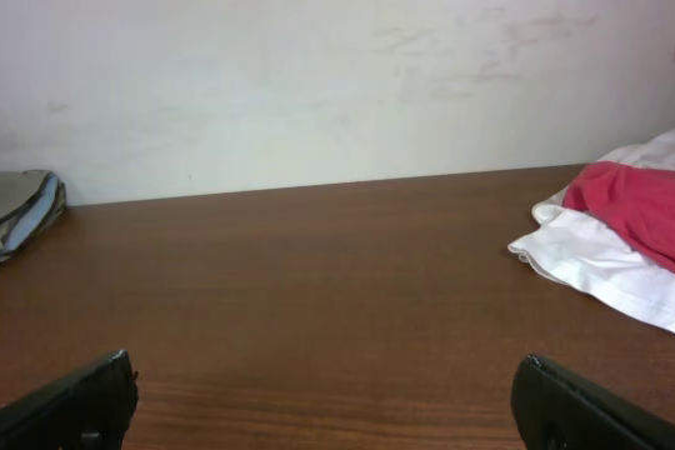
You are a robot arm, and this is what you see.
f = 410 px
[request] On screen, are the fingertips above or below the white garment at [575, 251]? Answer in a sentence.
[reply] The fingertips appear below the white garment at [575, 251] in the image.
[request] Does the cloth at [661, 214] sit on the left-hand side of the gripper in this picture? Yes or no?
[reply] No.
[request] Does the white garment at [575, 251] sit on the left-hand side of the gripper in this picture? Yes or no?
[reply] No.
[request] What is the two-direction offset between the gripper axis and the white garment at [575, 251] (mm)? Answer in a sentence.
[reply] The in-plane displacement from the gripper axis to the white garment at [575, 251] amounts to 236 mm right and 111 mm down.
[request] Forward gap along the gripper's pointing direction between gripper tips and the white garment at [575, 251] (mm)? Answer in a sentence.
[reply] The forward offset of the white garment at [575, 251] from the gripper's fingertips along the approach axis is 265 mm.
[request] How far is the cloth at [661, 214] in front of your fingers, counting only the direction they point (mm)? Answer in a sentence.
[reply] Depth-wise, along the approach, the cloth at [661, 214] lies in front of the fingers by 280 mm.
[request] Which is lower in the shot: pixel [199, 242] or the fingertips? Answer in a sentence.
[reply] In the shot, the fingertips appear lower than pixel [199, 242].
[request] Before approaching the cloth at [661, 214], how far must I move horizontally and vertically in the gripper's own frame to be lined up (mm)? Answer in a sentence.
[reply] The in-plane displacement from the gripper axis to the cloth at [661, 214] amounts to 318 mm right and 79 mm down.
